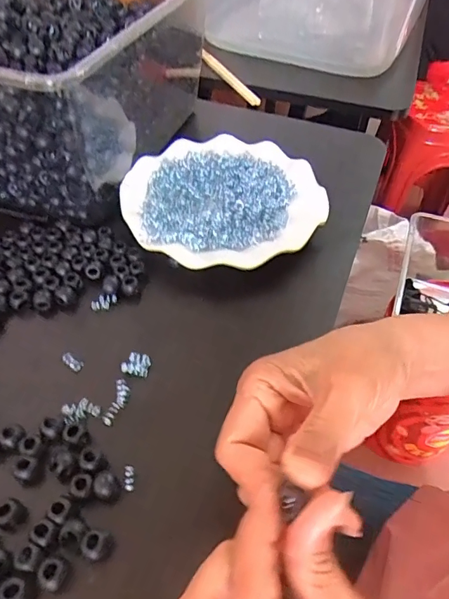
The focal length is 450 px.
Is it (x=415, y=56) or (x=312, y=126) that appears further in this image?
(x=415, y=56)

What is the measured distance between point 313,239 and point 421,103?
3.463ft

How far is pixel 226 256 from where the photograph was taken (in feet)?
1.242

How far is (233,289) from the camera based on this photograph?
373mm

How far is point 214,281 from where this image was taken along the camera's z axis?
372 millimetres

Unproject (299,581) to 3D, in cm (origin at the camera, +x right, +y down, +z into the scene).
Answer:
(2.8, 10.4, 16.3)

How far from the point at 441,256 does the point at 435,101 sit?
18.01 inches

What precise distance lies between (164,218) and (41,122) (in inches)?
4.68

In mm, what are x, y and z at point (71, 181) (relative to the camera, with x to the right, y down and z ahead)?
(-130, -99, 391)

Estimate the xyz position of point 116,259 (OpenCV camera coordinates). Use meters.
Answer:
(-0.092, -0.034, 0.387)

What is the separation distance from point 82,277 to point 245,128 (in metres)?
0.315

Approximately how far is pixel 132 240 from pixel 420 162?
103.0cm

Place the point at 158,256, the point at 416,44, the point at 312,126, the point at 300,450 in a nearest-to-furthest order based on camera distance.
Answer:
the point at 300,450
the point at 158,256
the point at 312,126
the point at 416,44

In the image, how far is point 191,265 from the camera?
1.224 feet

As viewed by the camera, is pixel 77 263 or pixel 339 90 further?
pixel 339 90

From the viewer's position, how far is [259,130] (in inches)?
22.45

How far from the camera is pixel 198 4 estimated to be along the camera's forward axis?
0.527 m

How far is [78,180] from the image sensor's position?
0.388 m

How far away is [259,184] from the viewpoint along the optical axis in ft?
1.409

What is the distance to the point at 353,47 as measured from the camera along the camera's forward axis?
0.636 metres

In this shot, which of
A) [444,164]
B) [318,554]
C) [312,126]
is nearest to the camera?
[318,554]

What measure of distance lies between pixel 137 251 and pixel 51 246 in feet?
0.250

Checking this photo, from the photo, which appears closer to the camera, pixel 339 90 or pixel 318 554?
pixel 318 554
